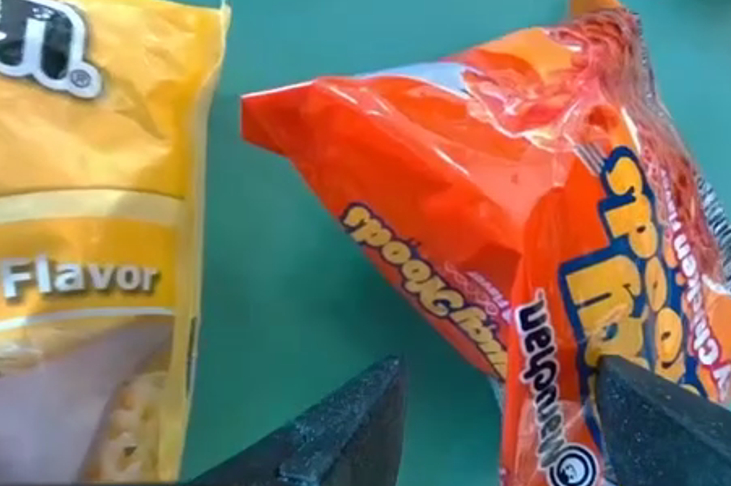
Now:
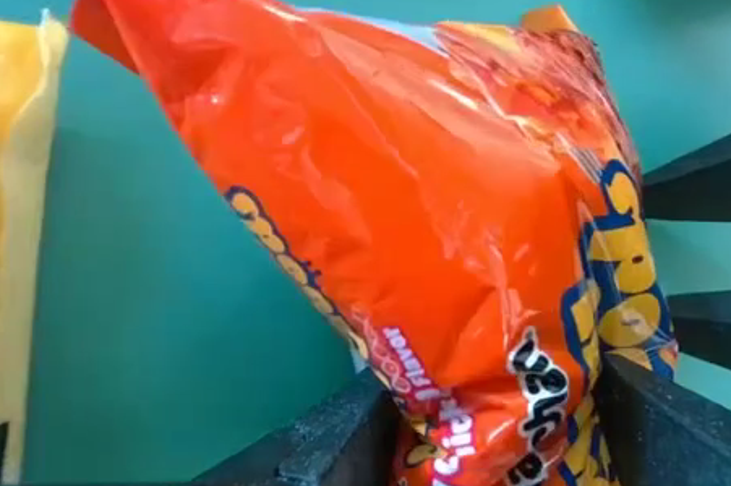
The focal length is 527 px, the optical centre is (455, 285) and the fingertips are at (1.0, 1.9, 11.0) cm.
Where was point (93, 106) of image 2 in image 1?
[239, 58]
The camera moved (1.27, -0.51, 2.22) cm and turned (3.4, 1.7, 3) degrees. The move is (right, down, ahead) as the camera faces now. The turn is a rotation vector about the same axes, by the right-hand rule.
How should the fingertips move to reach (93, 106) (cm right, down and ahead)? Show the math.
In image 1: (239, 58)
Lens distortion: small
Corrected for the turn = (239, 58) rotated by (-3.4, -1.7, -3) degrees = (215, 103)
Parallax in x = 215 - 93 = 122 px
Pixels from centre = 215 - 455 = -240 px
Depth = (focal length * move right - pixels from centre * move ahead) / parallax = (527 * 1.27 - (-240) * 2.22) / 122 = (669.29 - (-532.8)) / 122 = 1202.09 / 122 = 9.9 cm
Right of the camera ~ -6.9 cm
Down from the camera ~ -3.4 cm
From the fingertips = (right, down, depth) - fingertips = (-6.9, -3.4, 9.9) - (1.0, 1.9, 11.0) = (-7.9, -5.3, -1.1) cm
Would closing now pinch that exact spot? no
